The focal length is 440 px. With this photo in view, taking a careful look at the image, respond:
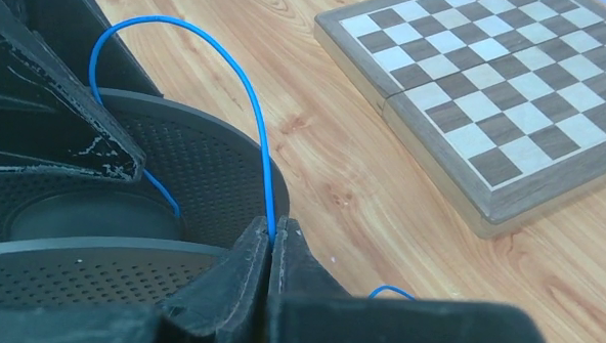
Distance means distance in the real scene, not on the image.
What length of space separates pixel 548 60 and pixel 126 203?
0.410 m

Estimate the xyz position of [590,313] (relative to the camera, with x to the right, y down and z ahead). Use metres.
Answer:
(0.196, 0.098, 0.304)

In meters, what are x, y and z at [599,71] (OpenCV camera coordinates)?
(0.278, -0.094, 0.420)

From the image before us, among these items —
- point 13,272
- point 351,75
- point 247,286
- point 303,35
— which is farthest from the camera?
point 303,35

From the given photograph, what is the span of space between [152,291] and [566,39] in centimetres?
47.2

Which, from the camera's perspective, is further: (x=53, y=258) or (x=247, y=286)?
(x=53, y=258)

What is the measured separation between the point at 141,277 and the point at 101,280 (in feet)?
0.038

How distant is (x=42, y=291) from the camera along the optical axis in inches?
4.98

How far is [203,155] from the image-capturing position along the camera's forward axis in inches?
7.35

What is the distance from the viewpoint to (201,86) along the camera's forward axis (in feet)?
1.442

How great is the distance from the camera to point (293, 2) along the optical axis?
0.530 metres

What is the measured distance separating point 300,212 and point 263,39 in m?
0.227

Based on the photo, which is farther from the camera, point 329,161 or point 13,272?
point 329,161

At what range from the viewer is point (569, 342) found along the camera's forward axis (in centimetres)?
29.2

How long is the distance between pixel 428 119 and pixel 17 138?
314 mm

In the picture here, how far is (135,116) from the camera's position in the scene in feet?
0.573

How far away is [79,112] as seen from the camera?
13.6 cm

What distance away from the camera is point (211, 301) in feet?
0.251

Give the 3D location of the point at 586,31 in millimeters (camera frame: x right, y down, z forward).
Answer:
(289, -143, 457)

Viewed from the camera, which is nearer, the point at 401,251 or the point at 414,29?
the point at 401,251

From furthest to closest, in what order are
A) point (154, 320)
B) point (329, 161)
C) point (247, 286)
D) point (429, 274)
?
point (329, 161)
point (429, 274)
point (247, 286)
point (154, 320)

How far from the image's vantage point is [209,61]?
462 mm

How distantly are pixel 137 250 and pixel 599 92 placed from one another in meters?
0.428
